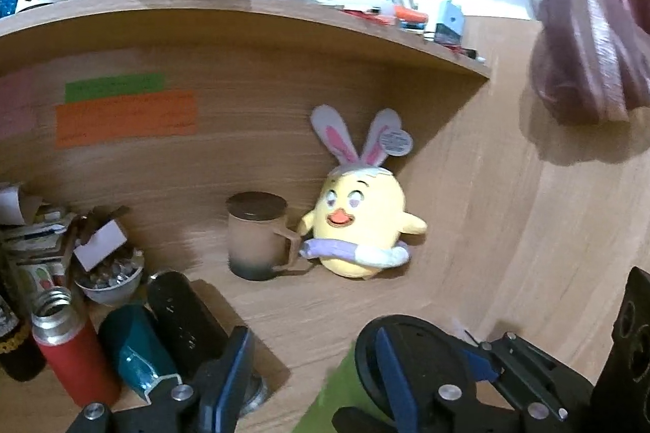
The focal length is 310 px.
**Asked which side of the yellow plush chick the black flask at (190,323) is on, which answer would be a lie, left or right?**
right

**A hand sweeping in sideways from the right side of the frame would come level with which one first, the yellow plush chick or the red flask at (74,353)?**
the yellow plush chick

**If the teal bottle at (140,348) and the yellow plush chick were slid sideways until both sat on one line of sight from the camera, which would be hidden behind the other, the teal bottle at (140,348) or the yellow plush chick?**
the yellow plush chick

**After rotating the image 180 degrees, would the red flask at (74,353) be shown higher than the lidded mug?**
yes

**Sweeping across the picture rightward, which of the lidded mug or the teal bottle at (140,348) gets touched first?**
the teal bottle

**A person stands in front of the camera, facing it. Which of their hands, left or right, is nearer to the black flask at (190,323)?**
right

